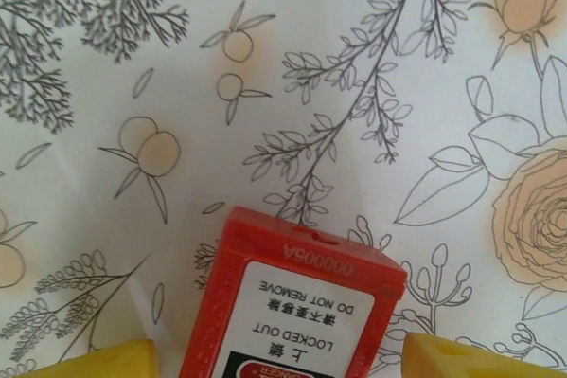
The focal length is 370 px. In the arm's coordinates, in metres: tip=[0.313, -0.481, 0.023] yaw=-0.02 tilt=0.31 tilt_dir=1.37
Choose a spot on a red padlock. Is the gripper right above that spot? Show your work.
Red padlock: at (299, 301)
Spot straight below the gripper: (277, 354)
Error right in the image: about 0.004 m
Error up in the image: about 0.020 m
Image right, in the arm's axes = (cos(yaw), sin(yaw)) = (cos(-0.02), sin(-0.02)) = (1.000, -0.020)
Image up, in the arm's axes = (-sin(yaw), cos(yaw)) = (0.020, 1.000)
Move = error right * image right + error up * image up = 0.004 * (1.000, -0.020) + 0.020 * (0.020, 1.000) = (0.004, 0.020) m
New position = tip + move = (0.313, -0.481) + (0.004, 0.020) = (0.317, -0.461) m
Length of the move = sqrt(0.004^2 + 0.020^2) = 0.02040 m
Lined up (within 0.02 m)? 0.02040 >= 0.02, so no
